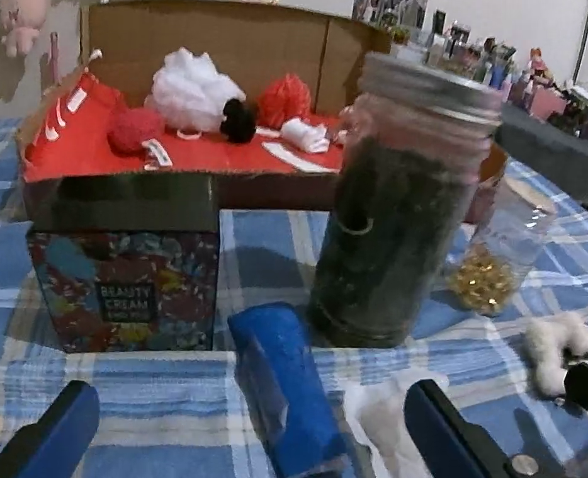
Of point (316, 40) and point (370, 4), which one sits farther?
point (370, 4)

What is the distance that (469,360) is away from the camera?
18.2 centimetres

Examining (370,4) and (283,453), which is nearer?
(283,453)

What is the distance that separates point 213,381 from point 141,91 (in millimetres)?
381

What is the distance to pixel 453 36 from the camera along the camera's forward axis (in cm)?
108.4

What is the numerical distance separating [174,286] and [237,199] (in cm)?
10.9

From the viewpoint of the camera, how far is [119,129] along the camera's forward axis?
0.294m

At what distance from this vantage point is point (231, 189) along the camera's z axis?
227 mm

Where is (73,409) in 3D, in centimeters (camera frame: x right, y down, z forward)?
(-5.6, 4.3, 8.1)

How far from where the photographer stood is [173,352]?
5.83 inches

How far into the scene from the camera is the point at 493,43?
4.073ft

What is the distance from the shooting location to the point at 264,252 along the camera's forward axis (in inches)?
8.70

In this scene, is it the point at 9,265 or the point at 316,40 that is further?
the point at 316,40

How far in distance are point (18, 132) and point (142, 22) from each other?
0.259 m

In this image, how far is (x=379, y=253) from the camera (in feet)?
0.494

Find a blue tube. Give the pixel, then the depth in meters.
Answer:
(287, 420), 0.125 meters

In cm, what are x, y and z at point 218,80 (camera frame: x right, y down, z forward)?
(-7.2, -16.2, 36.3)

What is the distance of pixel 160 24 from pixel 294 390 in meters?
0.411

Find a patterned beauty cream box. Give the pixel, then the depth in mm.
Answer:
(123, 272), 124 mm
